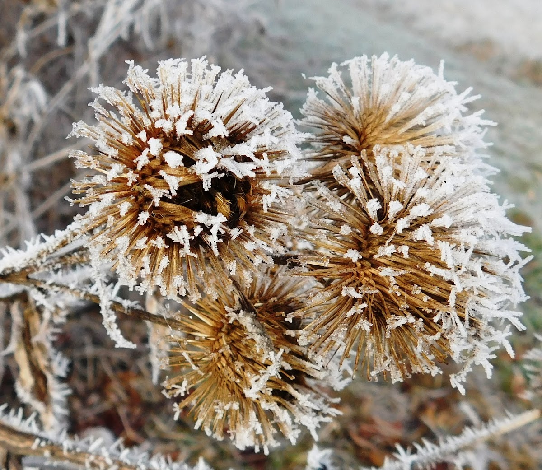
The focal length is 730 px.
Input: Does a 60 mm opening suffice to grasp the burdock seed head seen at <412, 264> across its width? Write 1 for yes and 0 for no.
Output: 1
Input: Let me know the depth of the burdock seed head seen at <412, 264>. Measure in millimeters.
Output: 94 mm.
